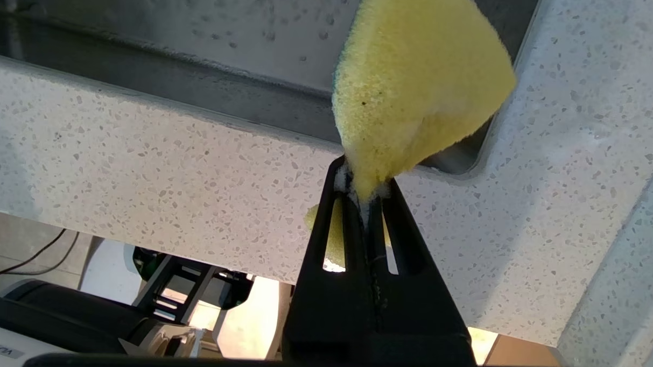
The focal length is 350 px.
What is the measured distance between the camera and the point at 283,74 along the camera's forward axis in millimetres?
398

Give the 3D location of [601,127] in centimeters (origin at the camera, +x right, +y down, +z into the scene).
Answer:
(16.7, -3.4, 20.8)

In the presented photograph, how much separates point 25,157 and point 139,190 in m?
0.08

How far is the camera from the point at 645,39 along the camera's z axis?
0.19 m

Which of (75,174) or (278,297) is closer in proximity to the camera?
(75,174)

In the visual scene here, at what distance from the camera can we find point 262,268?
24.5cm

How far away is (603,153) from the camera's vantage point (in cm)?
21.2

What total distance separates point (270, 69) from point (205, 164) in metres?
0.21

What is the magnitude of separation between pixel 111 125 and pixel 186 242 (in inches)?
3.59

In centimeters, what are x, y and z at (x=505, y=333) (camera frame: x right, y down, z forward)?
(13.2, 11.1, 25.4)

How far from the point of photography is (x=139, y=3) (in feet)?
1.24

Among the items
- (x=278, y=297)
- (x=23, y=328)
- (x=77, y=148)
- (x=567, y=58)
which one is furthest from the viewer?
(x=278, y=297)

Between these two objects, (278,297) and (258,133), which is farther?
(278,297)

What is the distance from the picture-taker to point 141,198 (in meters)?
0.23

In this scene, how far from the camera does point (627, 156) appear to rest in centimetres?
21.2

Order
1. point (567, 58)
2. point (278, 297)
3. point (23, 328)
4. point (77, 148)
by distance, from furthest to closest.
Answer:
point (278, 297) → point (23, 328) → point (77, 148) → point (567, 58)

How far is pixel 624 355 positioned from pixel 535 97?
0.17 m

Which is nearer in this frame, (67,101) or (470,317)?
(67,101)

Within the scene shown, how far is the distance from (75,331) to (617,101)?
0.48m

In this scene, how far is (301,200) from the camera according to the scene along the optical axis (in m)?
0.23

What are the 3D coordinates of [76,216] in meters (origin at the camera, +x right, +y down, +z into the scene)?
(-0.176, 0.023, 0.238)

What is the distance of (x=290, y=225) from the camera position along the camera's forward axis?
0.770 feet

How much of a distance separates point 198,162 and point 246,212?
0.04 m
